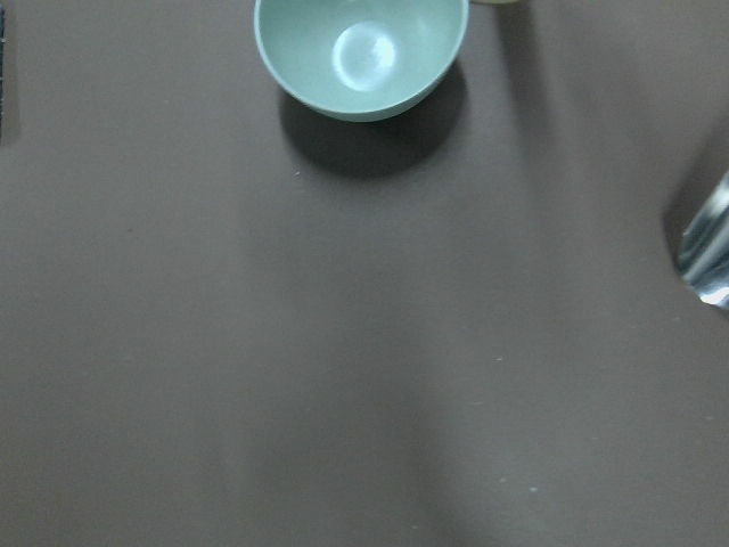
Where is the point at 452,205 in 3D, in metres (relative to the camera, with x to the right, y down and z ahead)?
(0.059, -0.045, 0.358)

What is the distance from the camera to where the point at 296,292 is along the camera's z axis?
1.197 feet

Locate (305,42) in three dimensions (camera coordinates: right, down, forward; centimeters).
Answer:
(-4.1, -15.8, 36.3)

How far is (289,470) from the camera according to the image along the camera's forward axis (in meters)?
0.352

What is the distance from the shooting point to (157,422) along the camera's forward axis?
36.7 centimetres

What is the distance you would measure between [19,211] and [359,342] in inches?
10.90

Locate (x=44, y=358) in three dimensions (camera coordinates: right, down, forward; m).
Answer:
(-0.233, 0.063, 0.382)

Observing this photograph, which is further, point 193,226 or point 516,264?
point 193,226

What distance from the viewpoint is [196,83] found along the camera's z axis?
0.391 meters

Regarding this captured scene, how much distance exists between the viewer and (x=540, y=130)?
14.03 inches

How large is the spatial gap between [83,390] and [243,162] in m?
0.199

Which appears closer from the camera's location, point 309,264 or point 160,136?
point 309,264

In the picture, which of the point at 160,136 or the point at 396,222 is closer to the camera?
the point at 396,222

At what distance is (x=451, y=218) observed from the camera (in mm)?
357

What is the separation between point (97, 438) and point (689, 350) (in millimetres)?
401

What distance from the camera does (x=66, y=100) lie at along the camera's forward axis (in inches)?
15.86

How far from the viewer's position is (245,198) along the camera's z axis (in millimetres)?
377

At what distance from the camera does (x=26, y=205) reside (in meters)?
0.397

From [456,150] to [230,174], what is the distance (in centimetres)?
16.1

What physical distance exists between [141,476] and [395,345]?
199mm

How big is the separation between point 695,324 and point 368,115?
0.244 meters
